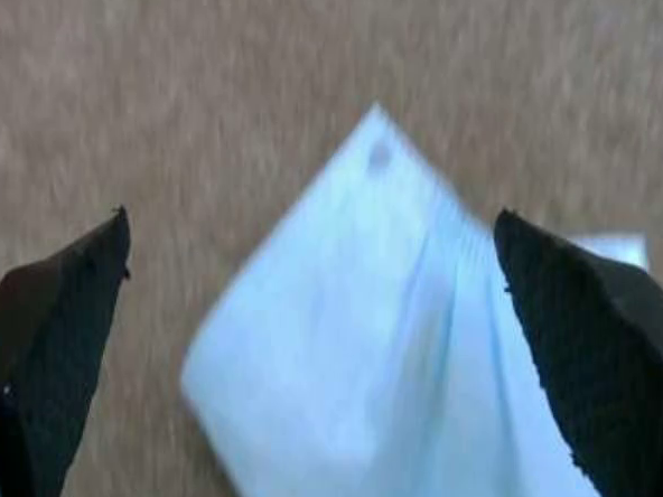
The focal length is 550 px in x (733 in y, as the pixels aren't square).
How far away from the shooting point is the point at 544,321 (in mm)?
123

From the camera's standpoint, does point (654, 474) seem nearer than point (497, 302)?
Yes

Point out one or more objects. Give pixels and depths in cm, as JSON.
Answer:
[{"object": "pale blue face mask", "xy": [404, 382], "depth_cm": 15.8}]

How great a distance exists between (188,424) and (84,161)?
0.302ft

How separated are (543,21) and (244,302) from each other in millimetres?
160

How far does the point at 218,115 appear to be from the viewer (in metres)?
0.211

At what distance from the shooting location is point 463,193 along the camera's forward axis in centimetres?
19.9

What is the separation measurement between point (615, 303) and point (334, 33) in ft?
0.517

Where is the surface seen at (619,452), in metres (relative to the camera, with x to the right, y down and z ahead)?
(0.050, 0.027, 0.100)

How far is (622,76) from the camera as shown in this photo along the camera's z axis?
22.4 cm

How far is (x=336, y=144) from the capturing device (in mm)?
206

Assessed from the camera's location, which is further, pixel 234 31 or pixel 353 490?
pixel 234 31

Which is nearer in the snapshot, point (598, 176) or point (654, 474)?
point (654, 474)

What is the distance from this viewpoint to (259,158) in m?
0.203

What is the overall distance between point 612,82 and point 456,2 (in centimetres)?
6.6

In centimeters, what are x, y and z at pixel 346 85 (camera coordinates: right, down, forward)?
(0.6, -5.0, 21.9)

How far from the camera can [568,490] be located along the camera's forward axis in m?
0.153

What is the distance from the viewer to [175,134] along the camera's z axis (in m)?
0.206
